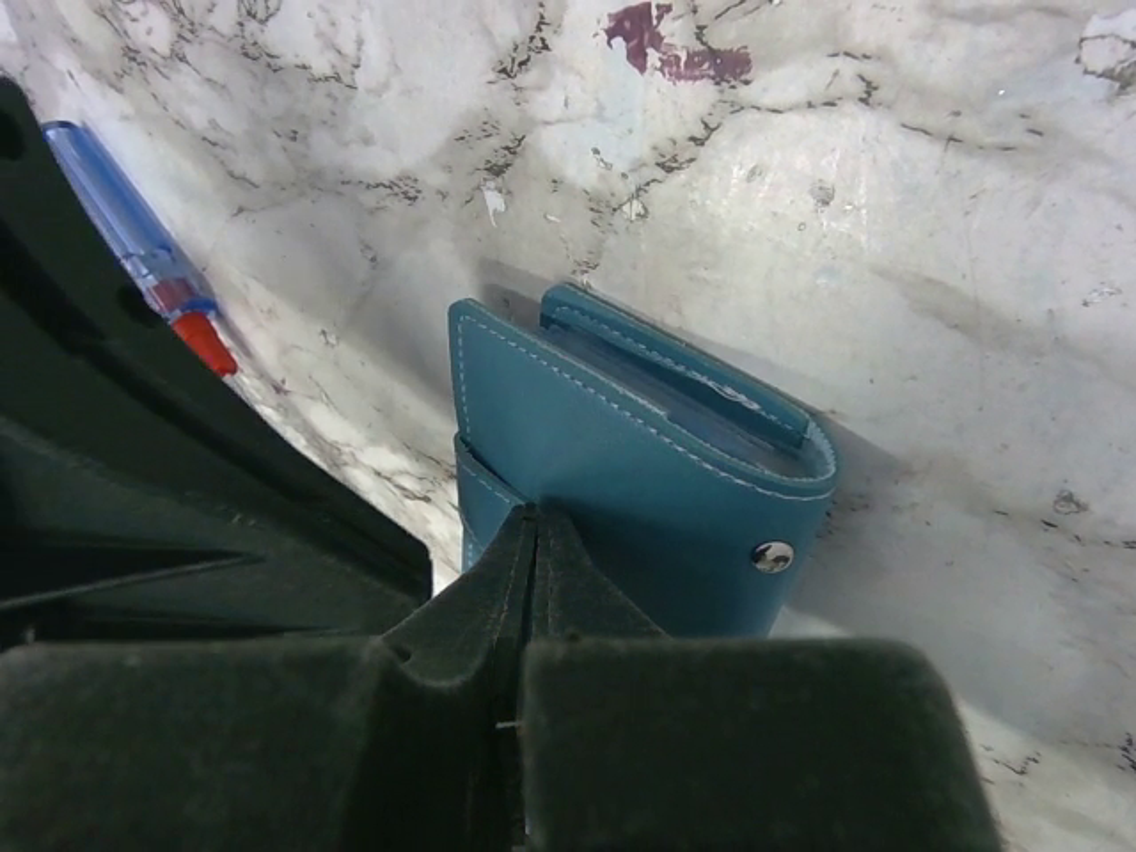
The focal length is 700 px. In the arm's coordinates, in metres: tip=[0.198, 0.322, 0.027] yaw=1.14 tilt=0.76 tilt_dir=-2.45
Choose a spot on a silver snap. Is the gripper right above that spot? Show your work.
Silver snap: pixel (771, 558)
Spot straight below the gripper: (599, 482)
Offset right in the picture ≈ 0.050 m
Offset up in the picture ≈ 0.018 m, after correcting for the viewing angle (in raw pixels, the point is below the landing spot)
Picture right, in the arm's axes = (cos(yaw), sin(yaw)) = (cos(1.14), sin(1.14)) = (0.418, 0.909)
Picture up, in the arm's axes = (-sin(yaw), cos(yaw)) = (-0.909, 0.418)
Move = offset right × picture right + offset up × picture up = 0.050 × (0.418, 0.909) + 0.018 × (-0.909, 0.418) = (0.005, 0.053) m
Target = tip + move = (0.198, 0.322) + (0.005, 0.053) = (0.203, 0.375) m
Length of the move = √(0.005² + 0.053²) = 0.053 m
Lined up (within 0.02 m)? 0.053 ≥ 0.02, so no
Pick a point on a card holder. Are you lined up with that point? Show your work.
Card holder: pixel (693, 478)
Spot straight below the gripper: (599, 482)
Offset right in the picture ≈ 0.035 m
Offset up in the picture ≈ 0.028 m
Picture right, in the arm's axes = (cos(yaw), sin(yaw)) = (cos(1.14), sin(1.14)) = (0.418, 0.909)
Picture up, in the arm's axes = (-sin(yaw), cos(yaw)) = (-0.909, 0.418)
Move = offset right × picture right + offset up × picture up = 0.035 × (0.418, 0.909) + 0.028 × (-0.909, 0.418) = (-0.011, 0.044) m
Target = tip + move = (0.198, 0.322) + (-0.011, 0.044) = (0.187, 0.366) m
Length of the move = √((-0.011)² + 0.044²) = 0.045 m
Lined up (within 0.02 m)? 0.045 ≥ 0.02, so no
